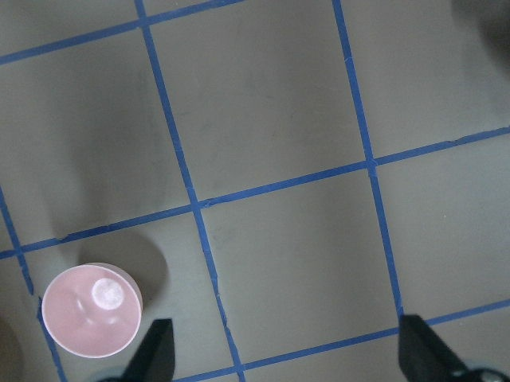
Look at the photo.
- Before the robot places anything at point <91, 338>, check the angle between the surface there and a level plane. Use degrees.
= 76
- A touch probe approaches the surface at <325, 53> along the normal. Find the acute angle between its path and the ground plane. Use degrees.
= 90
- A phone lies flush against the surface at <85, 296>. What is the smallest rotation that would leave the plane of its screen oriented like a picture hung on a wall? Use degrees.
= 86
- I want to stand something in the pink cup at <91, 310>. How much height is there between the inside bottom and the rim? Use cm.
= 5.4
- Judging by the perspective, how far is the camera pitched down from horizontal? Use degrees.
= 82
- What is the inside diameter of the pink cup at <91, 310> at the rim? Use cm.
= 11.1
